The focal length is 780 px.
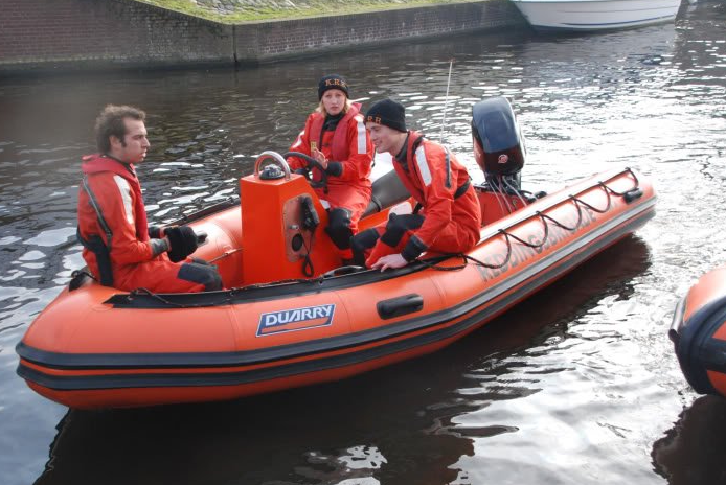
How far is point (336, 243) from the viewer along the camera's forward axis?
5.93 m

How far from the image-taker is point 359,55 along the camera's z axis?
17.4 metres

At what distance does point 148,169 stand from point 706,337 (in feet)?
22.8

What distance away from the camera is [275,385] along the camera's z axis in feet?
15.7

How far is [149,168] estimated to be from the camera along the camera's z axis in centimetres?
946

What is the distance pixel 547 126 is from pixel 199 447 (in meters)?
8.36

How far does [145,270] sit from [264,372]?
0.96 m

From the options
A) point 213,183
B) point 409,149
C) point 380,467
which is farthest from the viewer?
point 213,183

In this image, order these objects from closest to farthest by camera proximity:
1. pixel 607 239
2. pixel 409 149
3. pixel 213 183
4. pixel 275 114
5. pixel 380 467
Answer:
1. pixel 380 467
2. pixel 409 149
3. pixel 607 239
4. pixel 213 183
5. pixel 275 114

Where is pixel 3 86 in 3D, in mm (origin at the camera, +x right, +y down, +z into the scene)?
(-6245, -2718, 13518)

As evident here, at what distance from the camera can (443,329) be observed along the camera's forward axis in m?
5.29

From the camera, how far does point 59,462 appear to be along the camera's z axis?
445cm

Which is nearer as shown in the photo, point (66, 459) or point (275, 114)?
point (66, 459)

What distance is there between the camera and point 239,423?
4.82m

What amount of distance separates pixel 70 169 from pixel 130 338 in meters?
5.66

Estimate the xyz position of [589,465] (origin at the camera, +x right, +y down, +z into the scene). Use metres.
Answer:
(1.26, 1.24, 4.37)

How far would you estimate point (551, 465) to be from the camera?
4.38 meters

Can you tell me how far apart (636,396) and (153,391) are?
9.79 feet

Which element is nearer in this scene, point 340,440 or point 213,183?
point 340,440

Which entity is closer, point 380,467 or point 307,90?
point 380,467

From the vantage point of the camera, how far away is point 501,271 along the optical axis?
574cm

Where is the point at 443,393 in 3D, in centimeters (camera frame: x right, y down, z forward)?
(52, 98, 511)

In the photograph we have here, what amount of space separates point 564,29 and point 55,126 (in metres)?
14.2
